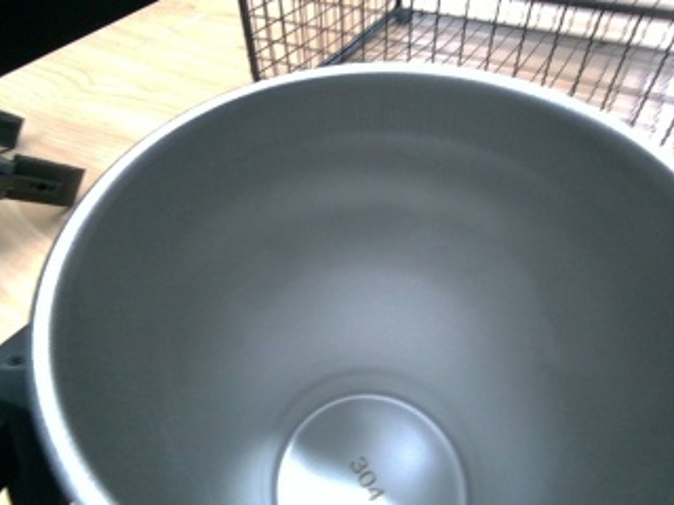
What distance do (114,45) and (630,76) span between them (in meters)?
0.43

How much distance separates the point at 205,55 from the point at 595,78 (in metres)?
0.31

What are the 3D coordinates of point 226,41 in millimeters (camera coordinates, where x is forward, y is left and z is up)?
(416, 102, 194)

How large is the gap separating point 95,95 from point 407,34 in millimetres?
266

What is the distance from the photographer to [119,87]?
0.37 meters

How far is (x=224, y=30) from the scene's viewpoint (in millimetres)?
433

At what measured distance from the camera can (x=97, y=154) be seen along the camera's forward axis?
30.8cm

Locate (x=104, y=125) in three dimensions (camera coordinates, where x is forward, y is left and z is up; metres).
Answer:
(0.331, 0.172, 0.094)

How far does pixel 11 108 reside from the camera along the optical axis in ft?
1.17

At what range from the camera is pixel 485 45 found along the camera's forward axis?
0.37 metres

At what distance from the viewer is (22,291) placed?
235mm

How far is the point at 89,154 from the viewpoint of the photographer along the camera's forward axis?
1.013 ft

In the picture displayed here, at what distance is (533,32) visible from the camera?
0.38 meters

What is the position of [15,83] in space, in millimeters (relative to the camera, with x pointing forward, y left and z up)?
(387, 280, 148)

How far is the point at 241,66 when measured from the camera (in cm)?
38.0
